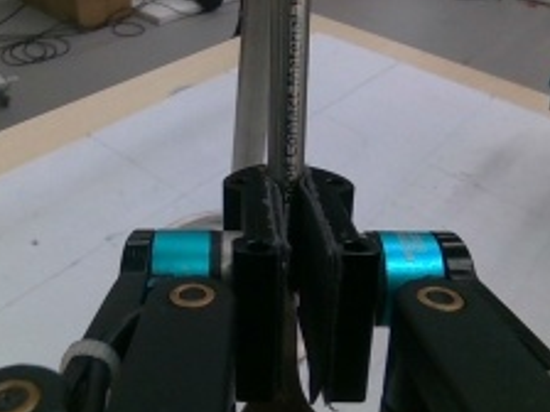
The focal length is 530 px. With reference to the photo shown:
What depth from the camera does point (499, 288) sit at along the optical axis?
0.41 metres

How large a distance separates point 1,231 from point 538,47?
2843 mm

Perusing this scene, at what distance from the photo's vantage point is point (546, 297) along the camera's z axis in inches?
16.13

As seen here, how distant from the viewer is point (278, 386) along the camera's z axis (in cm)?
8.4

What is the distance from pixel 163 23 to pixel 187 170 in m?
2.10

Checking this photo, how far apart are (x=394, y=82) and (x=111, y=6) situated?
1.95 m

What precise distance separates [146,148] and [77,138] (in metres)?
0.07

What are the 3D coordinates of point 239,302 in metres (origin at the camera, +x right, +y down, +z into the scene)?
(-0.006, 0.015, 0.081)

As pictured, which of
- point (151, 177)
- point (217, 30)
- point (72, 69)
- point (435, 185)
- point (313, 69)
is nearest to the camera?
point (151, 177)

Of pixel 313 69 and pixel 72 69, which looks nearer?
pixel 313 69

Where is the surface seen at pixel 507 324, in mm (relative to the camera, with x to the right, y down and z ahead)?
(28, 14, 67)

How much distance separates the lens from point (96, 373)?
60 mm

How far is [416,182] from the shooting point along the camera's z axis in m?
0.51

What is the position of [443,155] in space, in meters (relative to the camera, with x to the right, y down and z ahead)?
(0.166, -0.051, 0.546)

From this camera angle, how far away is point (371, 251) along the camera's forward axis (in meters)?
0.08

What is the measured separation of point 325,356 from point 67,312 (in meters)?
0.30

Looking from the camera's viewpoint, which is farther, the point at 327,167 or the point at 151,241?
the point at 327,167

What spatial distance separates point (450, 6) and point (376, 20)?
581mm

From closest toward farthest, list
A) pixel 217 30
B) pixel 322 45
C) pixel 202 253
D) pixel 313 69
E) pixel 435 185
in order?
pixel 202 253
pixel 435 185
pixel 313 69
pixel 322 45
pixel 217 30

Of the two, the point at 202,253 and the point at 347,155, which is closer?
the point at 202,253

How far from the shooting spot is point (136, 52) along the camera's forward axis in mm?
2117

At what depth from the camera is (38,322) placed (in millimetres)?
334

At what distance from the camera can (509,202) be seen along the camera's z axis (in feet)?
1.63
